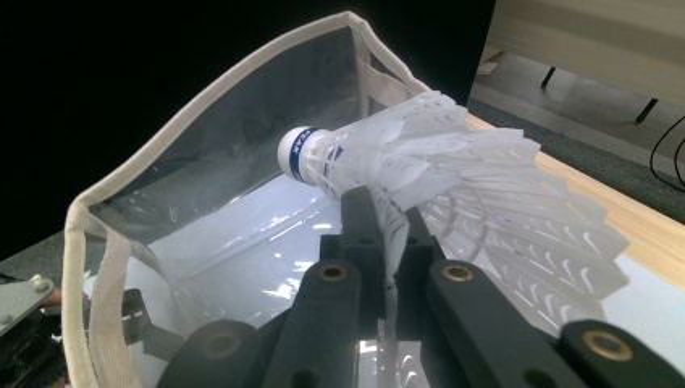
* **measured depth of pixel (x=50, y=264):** 1202 millimeters
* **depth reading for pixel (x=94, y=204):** 188 millimeters
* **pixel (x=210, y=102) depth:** 222 millimeters
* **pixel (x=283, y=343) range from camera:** 53 millimeters
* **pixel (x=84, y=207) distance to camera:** 179 millimeters
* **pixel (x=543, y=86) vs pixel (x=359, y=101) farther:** pixel (x=543, y=86)
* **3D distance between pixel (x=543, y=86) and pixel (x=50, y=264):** 2219 millimeters
